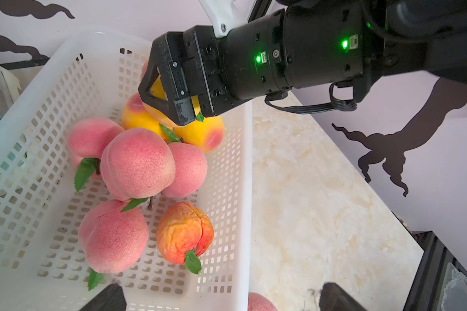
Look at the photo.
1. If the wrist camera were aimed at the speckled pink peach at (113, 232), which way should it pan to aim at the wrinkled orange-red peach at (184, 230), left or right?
right
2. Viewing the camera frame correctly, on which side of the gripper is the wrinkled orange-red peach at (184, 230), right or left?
left
